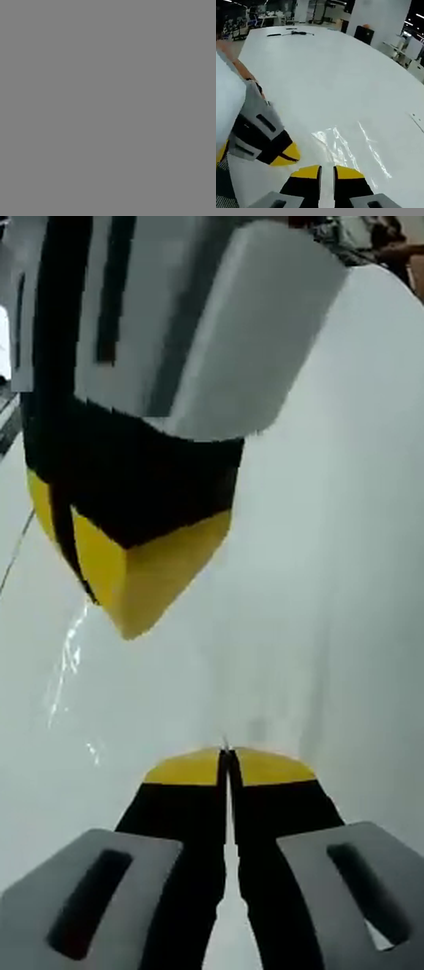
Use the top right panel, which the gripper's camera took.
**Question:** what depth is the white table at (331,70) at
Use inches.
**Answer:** Approx. 19.4 inches.

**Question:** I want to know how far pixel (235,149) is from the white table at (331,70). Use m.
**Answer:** Approx. 0.458 metres.

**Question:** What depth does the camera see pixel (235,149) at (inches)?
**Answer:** Approx. 4.0 inches.

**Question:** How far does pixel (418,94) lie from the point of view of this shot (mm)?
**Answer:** Approx. 541 millimetres.

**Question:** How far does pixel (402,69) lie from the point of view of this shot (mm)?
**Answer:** Approx. 803 millimetres.

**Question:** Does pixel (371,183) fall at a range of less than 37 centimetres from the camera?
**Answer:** Yes.

